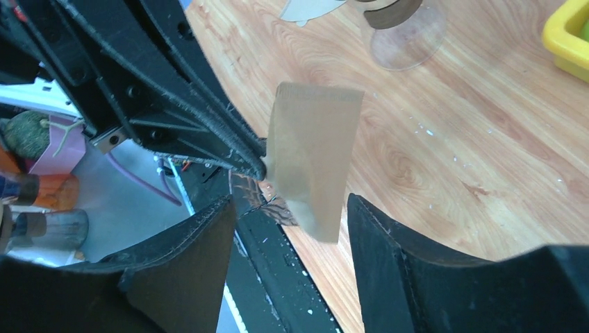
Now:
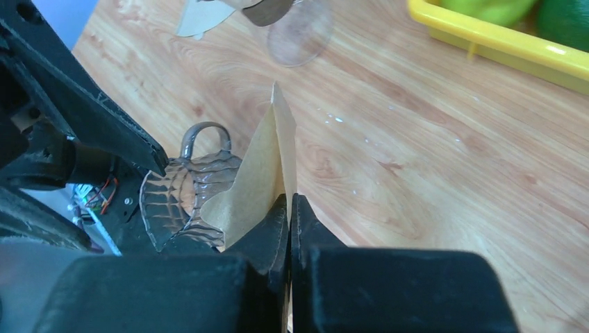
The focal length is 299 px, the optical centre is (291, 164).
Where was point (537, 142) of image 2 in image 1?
out of view
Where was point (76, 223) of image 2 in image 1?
[159, 173]
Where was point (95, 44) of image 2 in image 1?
[201, 14]
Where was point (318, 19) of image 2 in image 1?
[429, 26]
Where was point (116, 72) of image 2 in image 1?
[216, 44]
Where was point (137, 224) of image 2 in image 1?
[213, 187]
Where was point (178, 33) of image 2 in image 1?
[282, 17]
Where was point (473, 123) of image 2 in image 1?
[583, 167]
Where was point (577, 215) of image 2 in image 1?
out of view
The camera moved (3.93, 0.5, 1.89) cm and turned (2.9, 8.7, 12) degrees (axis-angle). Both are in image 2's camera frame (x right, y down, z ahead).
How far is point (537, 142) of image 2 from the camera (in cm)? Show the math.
Same point in image 1: out of view, so can't triangulate
Estimated depth ≈ 24.6 cm
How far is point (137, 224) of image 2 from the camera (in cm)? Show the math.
Same point in image 1: (213, 187)
Lens distortion: small
Corrected for the turn = (213, 187) rotated by (-2.9, -8.7, -12) degrees = (170, 225)
Disparity in x = 170 - 137 = 33 px
Pixels from centre = 170 - 291 = -121 px
Depth = (focal length * move right - pixels from centre * move ahead) / disparity = (299 * 3.93 - (-121) * 1.89) / 33 = (1175.07 - (-228.69)) / 33 = 1403.76 / 33 = 42.5 cm
